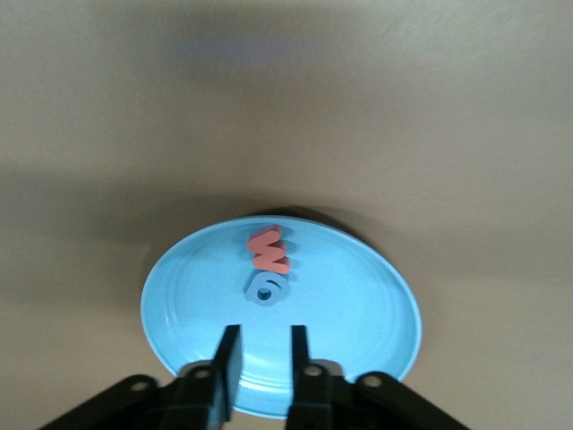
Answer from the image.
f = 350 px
**how far away is the red letter at (269,250) from the camera in this shot
[millimetres] Tell me briefly.**
About 227 mm from the camera.

**how wide would u say the red letter at (269,250) is
[millimetres] Tell me briefly.**
Roughly 22 mm.

**The blue plate at (358,314) from the red letter at (269,250), distance (millimetres)? Tell me briefly.**
Around 87 mm, point to point.

**Along the viewing direction, how far away is the blue plate at (358,314) (millimetres)? Tell me briefly.**
Approximately 255 mm.

